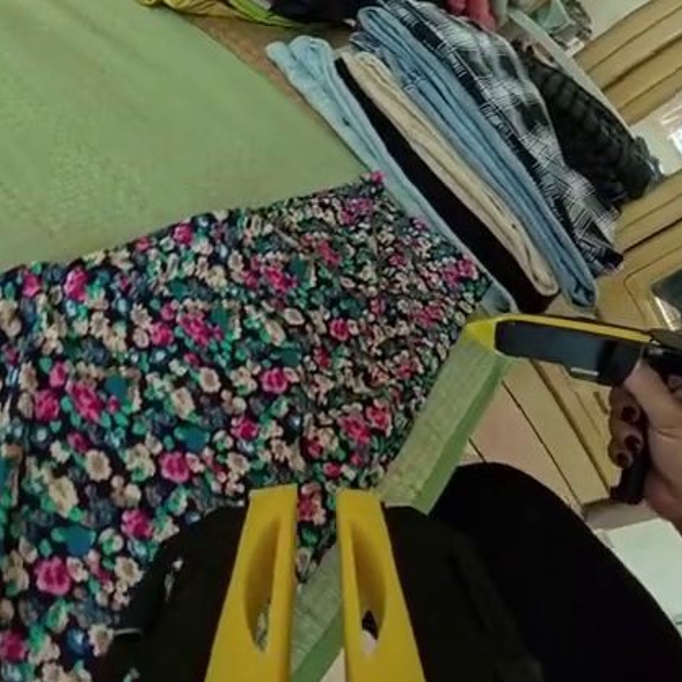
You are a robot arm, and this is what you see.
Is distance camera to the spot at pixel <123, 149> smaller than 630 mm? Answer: Yes.
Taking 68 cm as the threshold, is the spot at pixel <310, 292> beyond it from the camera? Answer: No.
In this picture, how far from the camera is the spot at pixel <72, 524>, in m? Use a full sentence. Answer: The spot at pixel <72, 524> appears at a camera distance of 0.209 m.
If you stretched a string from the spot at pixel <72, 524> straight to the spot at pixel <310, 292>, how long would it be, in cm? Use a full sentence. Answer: Measured in 3D, the distance from the spot at pixel <72, 524> to the spot at pixel <310, 292> is 26.8 cm.
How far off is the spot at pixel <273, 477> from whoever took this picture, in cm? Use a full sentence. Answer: Relative to the camera, the spot at pixel <273, 477> sits at a depth of 28.9 cm.
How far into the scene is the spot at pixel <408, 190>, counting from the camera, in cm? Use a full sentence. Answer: The spot at pixel <408, 190> lies at roughly 57.4 cm from the camera.
